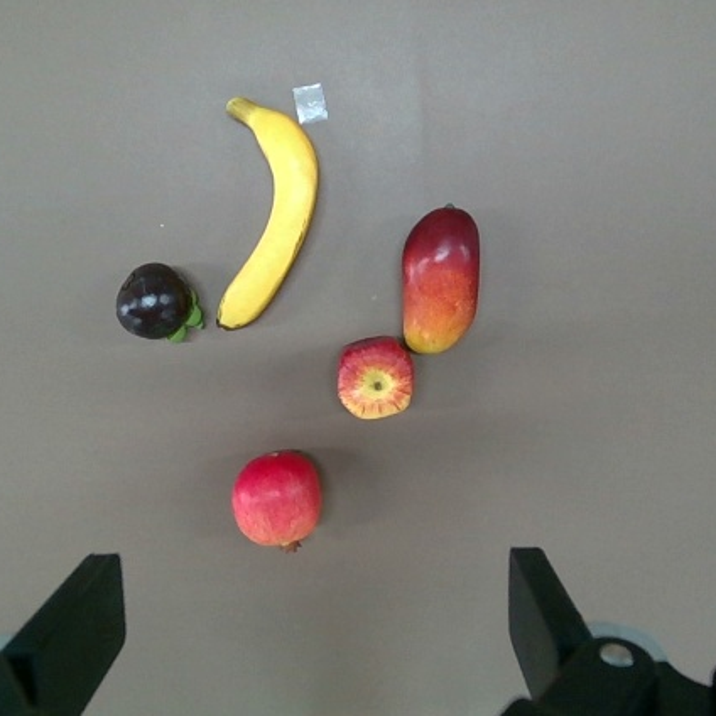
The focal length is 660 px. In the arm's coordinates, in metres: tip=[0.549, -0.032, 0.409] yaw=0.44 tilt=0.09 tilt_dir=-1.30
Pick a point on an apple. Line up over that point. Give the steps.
Apple: pixel (374, 365)
Where the gripper would land: (357, 303)
Error right in the picture ≈ 0.014 m
Error up in the picture ≈ -0.041 m
Picture right, in the arm's axes = (cos(yaw), sin(yaw)) = (cos(0.44), sin(0.44)) = (0.905, 0.426)
Picture up, in the arm's axes = (-sin(yaw), cos(yaw)) = (-0.426, 0.905)
Move = error right * picture right + error up * picture up = 0.014 * (0.905, 0.426) + (-0.041) * (-0.426, 0.905) = (0.030, -0.031) m
Target = tip + move = (0.549, -0.032) + (0.030, -0.031) = (0.579, -0.063) m
Distance to move = sqrt(0.030^2 + (-0.031)^2) = 0.043 m
Lined up before the move (within 0.02 m)? 0.043 >= 0.02, so no
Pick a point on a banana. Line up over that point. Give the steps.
Banana: pixel (282, 141)
Where the gripper would land: (357, 303)
Error right in the picture ≈ -0.056 m
Error up in the picture ≈ 0.137 m
Picture right, in the arm's axes = (cos(yaw), sin(yaw)) = (cos(0.44), sin(0.44)) = (0.905, 0.426)
Picture up, in the arm's axes = (-sin(yaw), cos(yaw)) = (-0.426, 0.905)
Move = error right * picture right + error up * picture up = -0.056 * (0.905, 0.426) + 0.137 * (-0.426, 0.905) = (-0.109, 0.100) m
Target = tip + move = (0.549, -0.032) + (-0.109, 0.100) = (0.440, 0.068) m
Distance to move = sqrt((-0.109)^2 + 0.100^2) = 0.148 m
Lined up before the move (within 0.02 m)? 0.148 >= 0.02, so no
